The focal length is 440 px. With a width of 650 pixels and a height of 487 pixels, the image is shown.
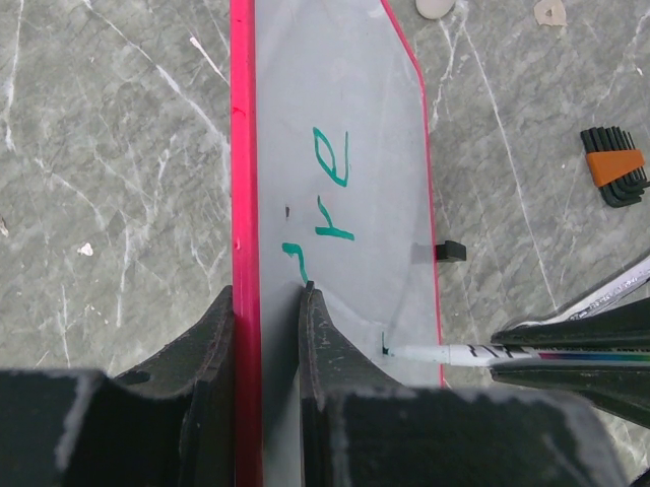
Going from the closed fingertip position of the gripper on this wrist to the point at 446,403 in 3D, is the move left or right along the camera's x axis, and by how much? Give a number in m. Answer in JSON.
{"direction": "right", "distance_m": 0.026}

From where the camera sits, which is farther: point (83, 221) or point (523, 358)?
point (83, 221)

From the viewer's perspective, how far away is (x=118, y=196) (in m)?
0.359

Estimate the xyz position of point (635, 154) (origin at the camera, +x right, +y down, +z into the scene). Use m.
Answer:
(0.285, -0.082, 0.423)

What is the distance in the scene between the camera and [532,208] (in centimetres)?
41.1

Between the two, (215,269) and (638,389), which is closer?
(638,389)

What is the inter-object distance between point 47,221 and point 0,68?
0.143 meters

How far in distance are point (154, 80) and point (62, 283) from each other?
0.191 metres

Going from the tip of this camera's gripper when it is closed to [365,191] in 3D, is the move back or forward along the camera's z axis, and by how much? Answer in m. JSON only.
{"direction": "forward", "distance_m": 0.062}

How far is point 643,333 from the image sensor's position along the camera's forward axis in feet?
0.535

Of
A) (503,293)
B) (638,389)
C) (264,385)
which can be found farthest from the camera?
(503,293)

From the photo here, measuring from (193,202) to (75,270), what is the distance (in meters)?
0.112

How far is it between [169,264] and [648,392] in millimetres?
316

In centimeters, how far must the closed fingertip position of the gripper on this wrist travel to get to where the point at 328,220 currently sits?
3.8

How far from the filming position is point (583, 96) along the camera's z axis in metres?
0.434

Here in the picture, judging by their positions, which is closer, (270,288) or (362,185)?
(270,288)

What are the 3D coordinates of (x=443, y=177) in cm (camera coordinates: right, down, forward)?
(10.5, -6.0, 40.3)

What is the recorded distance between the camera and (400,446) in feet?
0.106

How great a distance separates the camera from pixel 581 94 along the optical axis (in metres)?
0.434

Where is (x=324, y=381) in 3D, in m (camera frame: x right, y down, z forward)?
(0.000, 0.023, 0.074)

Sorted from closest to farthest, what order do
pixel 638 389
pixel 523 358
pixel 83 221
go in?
pixel 638 389, pixel 523 358, pixel 83 221

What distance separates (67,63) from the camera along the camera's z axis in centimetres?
36.6

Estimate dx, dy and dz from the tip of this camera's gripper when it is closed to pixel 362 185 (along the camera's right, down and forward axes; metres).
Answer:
(0.034, -0.046, 0.061)

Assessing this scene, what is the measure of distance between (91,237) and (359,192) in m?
0.257

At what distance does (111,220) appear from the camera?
0.355 m

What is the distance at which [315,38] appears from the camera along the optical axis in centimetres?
17.5

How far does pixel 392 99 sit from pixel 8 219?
0.319 m
